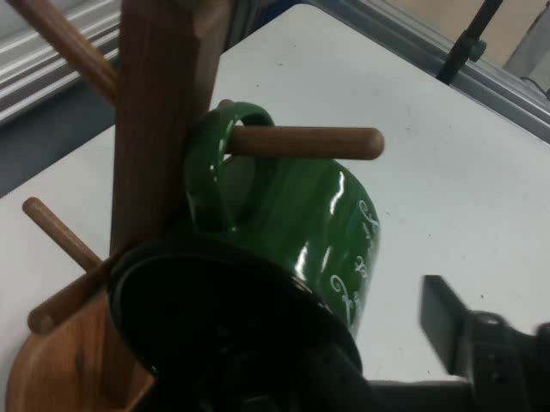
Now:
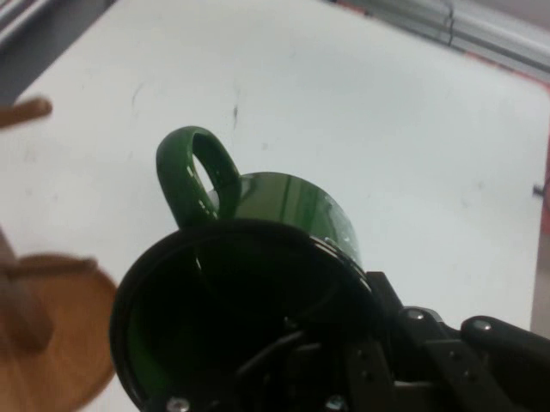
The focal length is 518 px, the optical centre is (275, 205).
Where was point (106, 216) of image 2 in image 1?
hidden
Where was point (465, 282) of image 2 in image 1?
out of view
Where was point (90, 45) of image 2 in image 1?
hidden
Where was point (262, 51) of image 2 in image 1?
[378, 121]
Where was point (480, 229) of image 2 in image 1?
out of view
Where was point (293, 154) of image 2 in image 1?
[403, 232]
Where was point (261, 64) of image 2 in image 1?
hidden
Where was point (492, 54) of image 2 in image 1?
out of view
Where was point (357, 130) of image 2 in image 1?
[472, 222]
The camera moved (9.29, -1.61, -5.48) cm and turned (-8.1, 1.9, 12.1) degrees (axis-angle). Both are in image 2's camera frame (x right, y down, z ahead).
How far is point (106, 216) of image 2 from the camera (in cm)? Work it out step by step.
Same point in image 1: hidden, so can't triangulate
Depth by eye: about 52.9 cm
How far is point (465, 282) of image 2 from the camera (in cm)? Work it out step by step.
Same point in image 1: out of view, so can't triangulate
Depth by eye: about 55.6 cm
